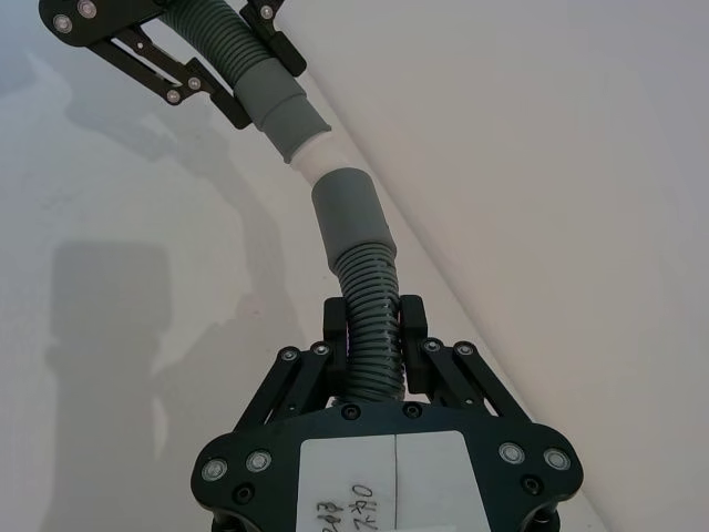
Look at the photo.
(1) distance camera the white worktop at (100, 320)
(Unit: millimeters) Digits only.
Solution: 183
(2) distance camera the spot at (156, 508)
(Unit: millimeters) Digits only.
Solution: 166
(3) distance camera the wide cuff at (350, 217)
(Unit: millimeters) Digits only.
Solution: 166
(4) distance camera the spot at (234, 483)
(Unit: millimeters) Digits only.
Solution: 98
